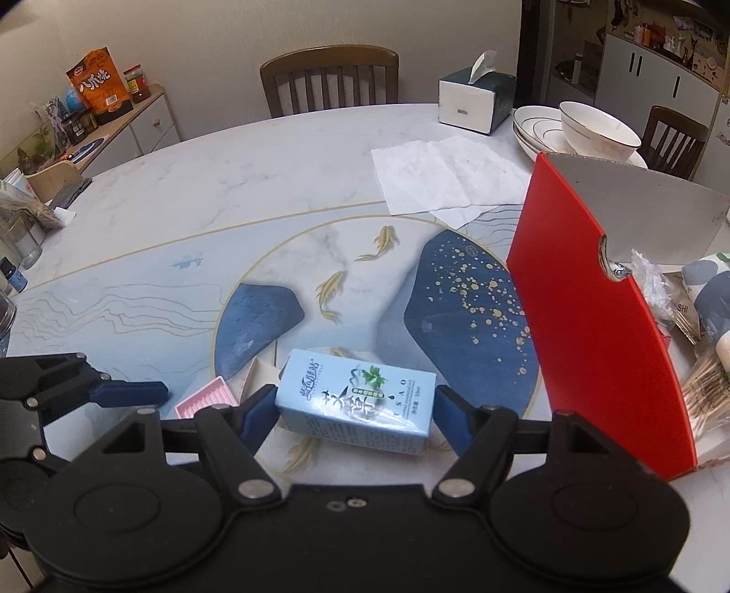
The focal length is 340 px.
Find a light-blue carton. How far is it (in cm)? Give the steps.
Location: (358, 399)
Endpoints: (277, 388), (432, 416)
Size in pixels = sqrt((432 - 277)^2 + (416 - 388)^2) = 158 px
Actual size: about 6.2 cm
Depth = focal length * actual size / size in pixels = 340 * 6.2 / 158 = 13.3 cm
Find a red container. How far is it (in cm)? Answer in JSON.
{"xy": [593, 319], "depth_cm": 14.6}
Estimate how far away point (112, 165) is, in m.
0.61
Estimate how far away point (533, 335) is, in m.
0.22
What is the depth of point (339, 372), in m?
0.14
